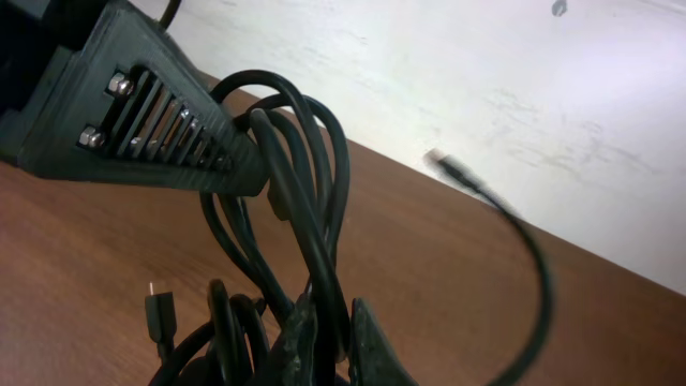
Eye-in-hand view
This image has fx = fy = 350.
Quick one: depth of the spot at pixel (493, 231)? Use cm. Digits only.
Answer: 61.5
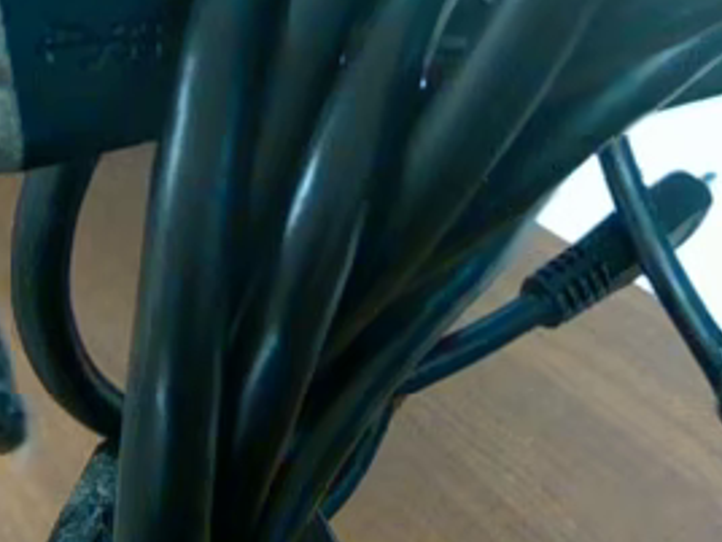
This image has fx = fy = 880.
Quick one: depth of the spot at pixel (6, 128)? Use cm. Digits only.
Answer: 8.8
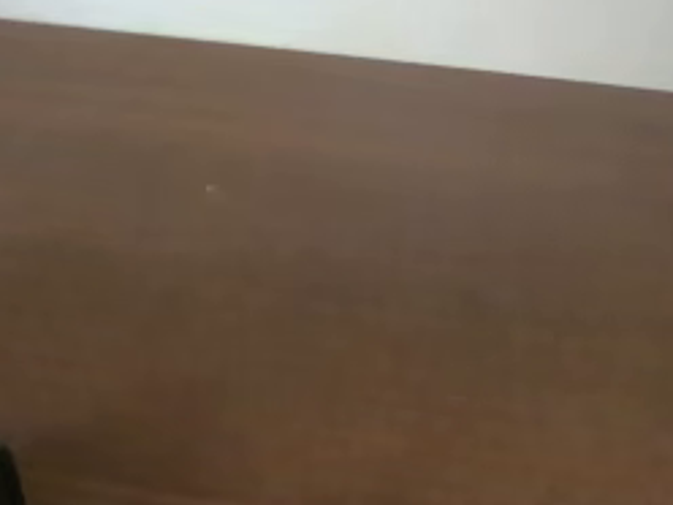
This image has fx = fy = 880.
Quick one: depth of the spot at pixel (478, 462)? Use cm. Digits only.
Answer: 32.2
